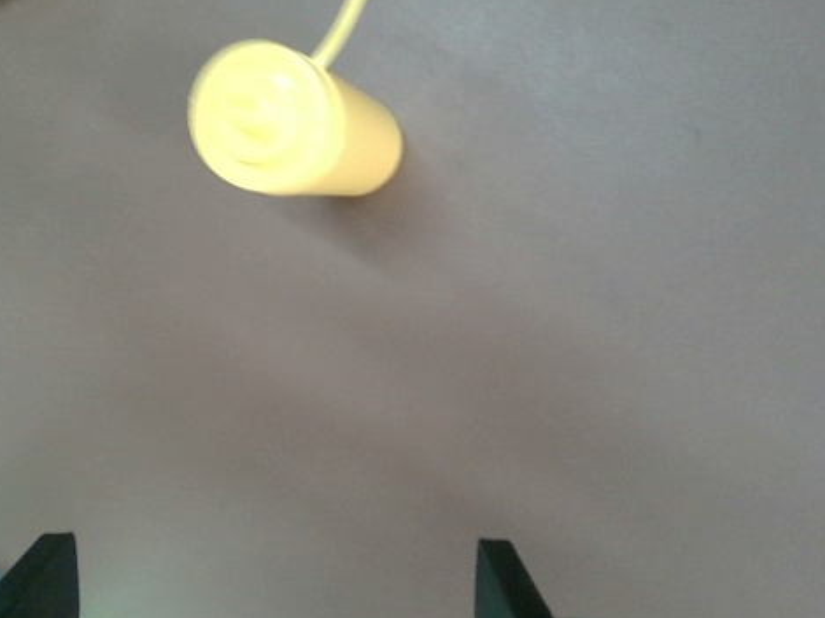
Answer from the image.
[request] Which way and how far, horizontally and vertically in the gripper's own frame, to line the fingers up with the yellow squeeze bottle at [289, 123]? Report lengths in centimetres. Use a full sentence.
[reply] The in-plane displacement from the gripper axis to the yellow squeeze bottle at [289, 123] amounts to 0.4cm left and 12.0cm up.
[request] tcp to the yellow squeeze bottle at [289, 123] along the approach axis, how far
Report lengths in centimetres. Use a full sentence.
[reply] For the fingertips to be even with the yellow squeeze bottle at [289, 123], the arm must advance 12.5cm.
